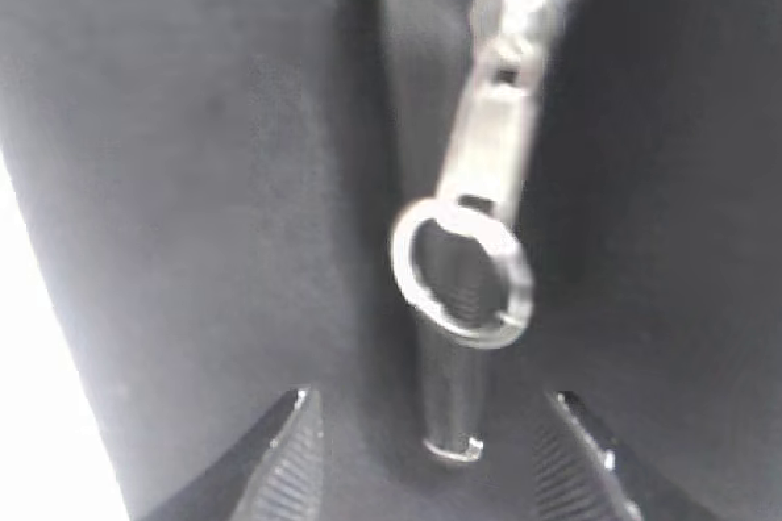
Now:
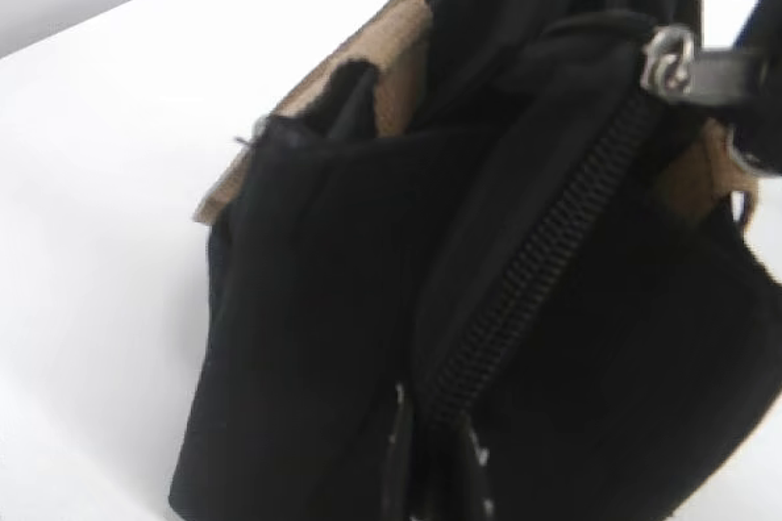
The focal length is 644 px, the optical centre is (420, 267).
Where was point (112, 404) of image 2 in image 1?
out of view
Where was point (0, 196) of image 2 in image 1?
out of view
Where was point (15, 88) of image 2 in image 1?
out of view
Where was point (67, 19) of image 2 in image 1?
out of view
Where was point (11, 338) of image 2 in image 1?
out of view
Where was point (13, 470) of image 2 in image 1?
out of view
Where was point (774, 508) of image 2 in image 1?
out of view
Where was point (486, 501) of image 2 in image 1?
on the gripper
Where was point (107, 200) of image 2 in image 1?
out of view
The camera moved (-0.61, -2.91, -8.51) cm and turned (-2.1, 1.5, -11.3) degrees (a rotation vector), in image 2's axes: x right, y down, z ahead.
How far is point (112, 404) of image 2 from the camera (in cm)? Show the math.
Match in image 1: out of view, so can't triangulate
Depth ≈ 21.4 cm
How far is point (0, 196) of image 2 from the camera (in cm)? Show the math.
Match in image 1: out of view, so can't triangulate
Depth ≈ 24.7 cm
